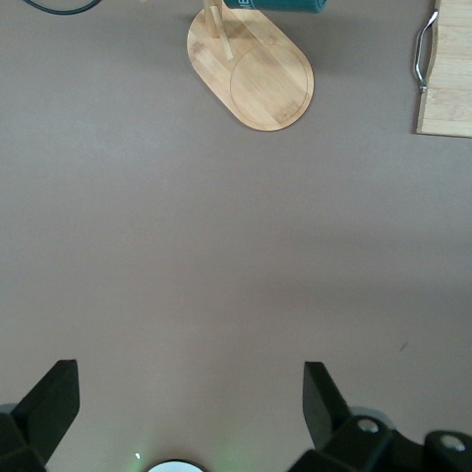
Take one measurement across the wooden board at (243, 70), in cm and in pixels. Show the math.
Physical size: about 13.6 cm
Edge pixels: (217, 97), (281, 32)
Size in the image = sqrt((281 - 217)^2 + (97 - 32)^2) = 91 px
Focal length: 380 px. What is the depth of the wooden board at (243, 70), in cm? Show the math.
Distance = focal length * physical size / size in the image = 380 * 13.6 / 91 = 56.8 cm
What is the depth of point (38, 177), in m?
0.624
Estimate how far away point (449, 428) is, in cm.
67.7
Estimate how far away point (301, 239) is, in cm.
63.1
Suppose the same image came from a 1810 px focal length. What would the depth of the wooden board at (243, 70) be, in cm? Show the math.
Distance = focal length * physical size / size in the image = 1810 * 13.6 / 91 = 270.5 cm
